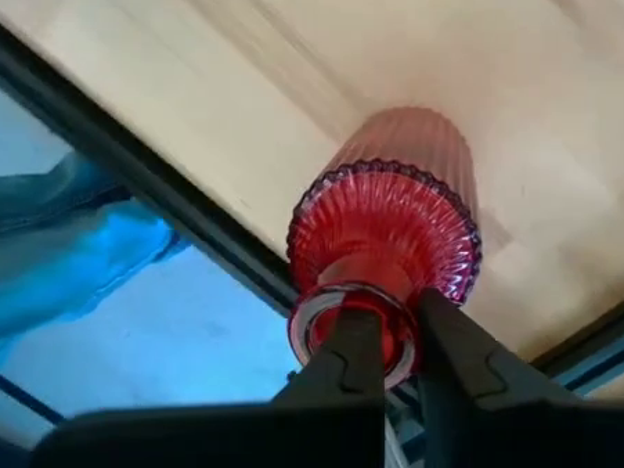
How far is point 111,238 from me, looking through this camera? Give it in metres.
Its depth is about 0.746 metres.
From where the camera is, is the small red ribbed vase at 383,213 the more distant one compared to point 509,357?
yes
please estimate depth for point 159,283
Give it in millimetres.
Roughly 1398 millimetres from the viewpoint.
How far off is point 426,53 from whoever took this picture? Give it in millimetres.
It's about 190 millimetres away.
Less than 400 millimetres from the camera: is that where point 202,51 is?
yes
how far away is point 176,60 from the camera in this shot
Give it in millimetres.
I'd estimate 223 millimetres.
